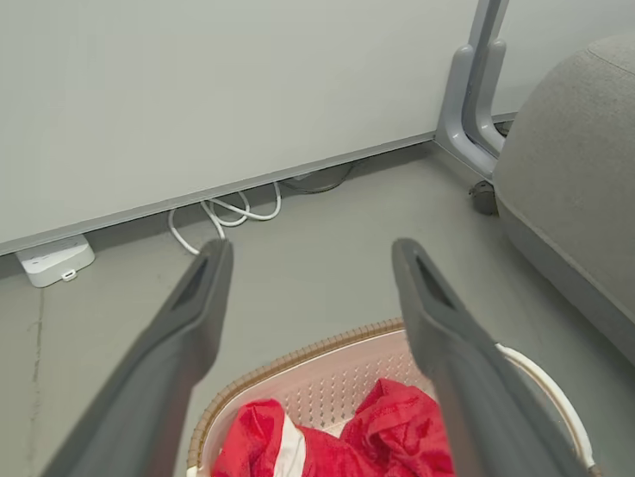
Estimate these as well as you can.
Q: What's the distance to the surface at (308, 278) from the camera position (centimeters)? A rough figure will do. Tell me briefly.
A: Roughly 65 cm from the viewpoint.
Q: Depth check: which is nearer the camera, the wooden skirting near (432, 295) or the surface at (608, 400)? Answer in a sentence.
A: I can't find the wooden skirting in this picture.
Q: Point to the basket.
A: (309, 381)
